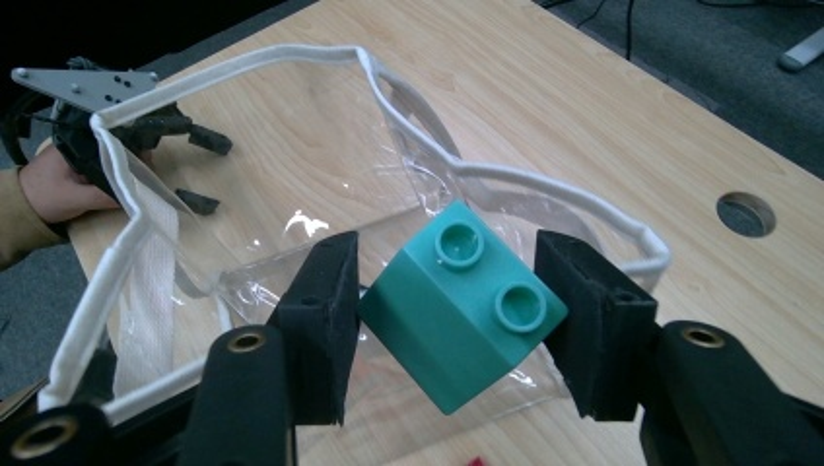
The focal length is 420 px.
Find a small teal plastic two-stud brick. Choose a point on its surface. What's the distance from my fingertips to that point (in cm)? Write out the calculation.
Where the fingertips would meet: pixel (444, 257), depth ~ 11.2 cm
Small teal plastic two-stud brick: pixel (459, 309), depth ~ 7.8 cm
Ahead = object depth - fingertip depth = 7.8 - 11.2 = -3.4 cm
Right of the fingertips ~ 0.0 cm
Down from the fingertips ~ 0.8 cm
Straight-line distance = sqrt(ahead**2 + right**2 + down**2) = sqrt((-3.4)**2 + 0.0**2 + 0.8**2) = 3.5 cm
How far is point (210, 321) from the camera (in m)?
0.365
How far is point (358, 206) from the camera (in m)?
0.411
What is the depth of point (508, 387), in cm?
32.5
